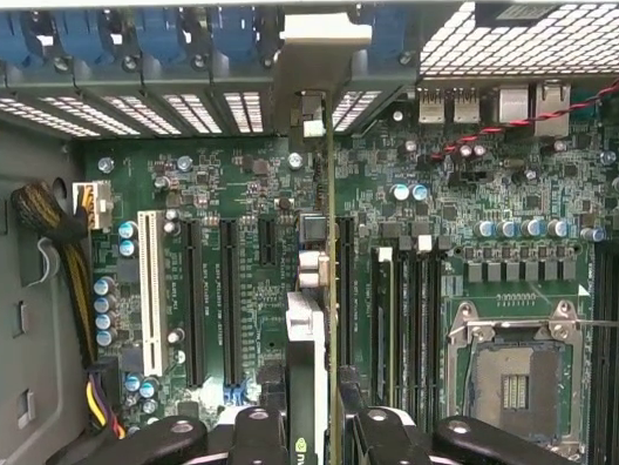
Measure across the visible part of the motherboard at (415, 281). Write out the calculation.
Actual size ≈ 27.1 cm
Endpoints: (95, 287), (594, 279)
Size in pixels = √((594 - 95)² + (287 - 279)²) = 499 px
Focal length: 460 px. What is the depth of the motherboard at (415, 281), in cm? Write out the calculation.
Depth = focal length × actual size / size in pixels = 460 × 27.1 / 499 = 25.0 cm
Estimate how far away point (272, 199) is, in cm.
24.7
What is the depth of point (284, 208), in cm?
24.6
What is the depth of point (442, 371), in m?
0.254
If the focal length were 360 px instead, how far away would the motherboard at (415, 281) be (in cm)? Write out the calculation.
Depth = focal length × actual size / size in pixels = 360 × 27.1 / 499 = 19.6 cm
